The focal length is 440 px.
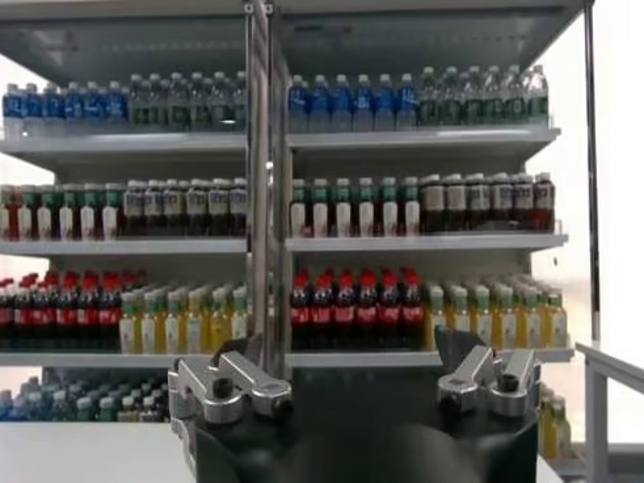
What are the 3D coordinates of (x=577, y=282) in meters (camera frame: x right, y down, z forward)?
(1.031, 0.166, 1.700)

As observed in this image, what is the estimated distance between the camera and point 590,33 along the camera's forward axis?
48.14 inches

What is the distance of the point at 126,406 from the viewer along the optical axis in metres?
1.37

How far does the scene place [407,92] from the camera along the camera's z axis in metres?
1.40

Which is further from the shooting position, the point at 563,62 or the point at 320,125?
the point at 563,62

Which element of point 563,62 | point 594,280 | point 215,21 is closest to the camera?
point 594,280

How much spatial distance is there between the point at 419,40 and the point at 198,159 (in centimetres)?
88.2

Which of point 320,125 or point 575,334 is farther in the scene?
point 575,334

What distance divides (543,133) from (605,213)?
70.3cm

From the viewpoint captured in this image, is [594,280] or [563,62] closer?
[594,280]

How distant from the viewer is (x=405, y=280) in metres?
1.36

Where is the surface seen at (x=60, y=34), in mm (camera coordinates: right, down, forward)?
(-885, -701, 1514)

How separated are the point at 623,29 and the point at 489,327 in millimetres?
1476

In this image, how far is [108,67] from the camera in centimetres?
170.8

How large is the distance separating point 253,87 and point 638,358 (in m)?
1.19

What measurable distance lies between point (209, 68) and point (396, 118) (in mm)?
769

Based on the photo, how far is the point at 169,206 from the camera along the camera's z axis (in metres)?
1.42

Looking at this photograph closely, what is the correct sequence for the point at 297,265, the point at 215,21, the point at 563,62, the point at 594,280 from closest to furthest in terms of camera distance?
1. the point at 594,280
2. the point at 215,21
3. the point at 297,265
4. the point at 563,62

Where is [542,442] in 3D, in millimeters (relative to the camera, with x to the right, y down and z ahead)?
(658, 601, 1256)

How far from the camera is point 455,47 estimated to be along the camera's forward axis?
1.53m

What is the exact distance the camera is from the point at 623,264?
5.793ft

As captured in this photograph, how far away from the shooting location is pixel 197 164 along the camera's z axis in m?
1.67

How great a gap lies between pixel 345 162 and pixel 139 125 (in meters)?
0.72
